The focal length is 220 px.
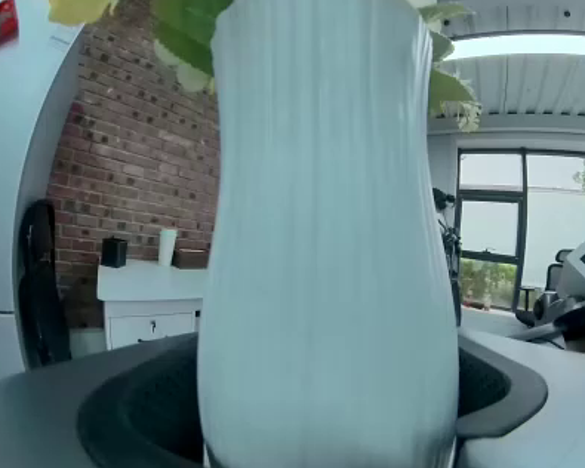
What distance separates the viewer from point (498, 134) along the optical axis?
207.6cm

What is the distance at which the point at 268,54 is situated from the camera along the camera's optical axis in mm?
67

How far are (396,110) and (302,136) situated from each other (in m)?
0.033

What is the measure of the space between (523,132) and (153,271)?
13.168ft

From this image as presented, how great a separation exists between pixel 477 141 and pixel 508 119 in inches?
20.78

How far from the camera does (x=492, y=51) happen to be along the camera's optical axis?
1027mm

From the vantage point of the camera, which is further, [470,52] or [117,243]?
[470,52]

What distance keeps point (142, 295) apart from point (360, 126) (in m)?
0.860

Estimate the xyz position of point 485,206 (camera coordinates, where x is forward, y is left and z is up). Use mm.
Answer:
(2398, -2619, 372)

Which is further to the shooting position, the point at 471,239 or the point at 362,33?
the point at 471,239

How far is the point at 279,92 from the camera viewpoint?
6.7 centimetres

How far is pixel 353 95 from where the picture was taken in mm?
63

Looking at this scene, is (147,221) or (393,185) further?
(147,221)

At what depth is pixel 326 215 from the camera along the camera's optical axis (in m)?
0.062

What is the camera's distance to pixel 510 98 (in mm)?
1679

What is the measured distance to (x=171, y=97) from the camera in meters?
1.155

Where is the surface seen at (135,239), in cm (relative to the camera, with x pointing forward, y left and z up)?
(114.4, 87.7, -3.2)

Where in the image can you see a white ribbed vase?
(329, 339)
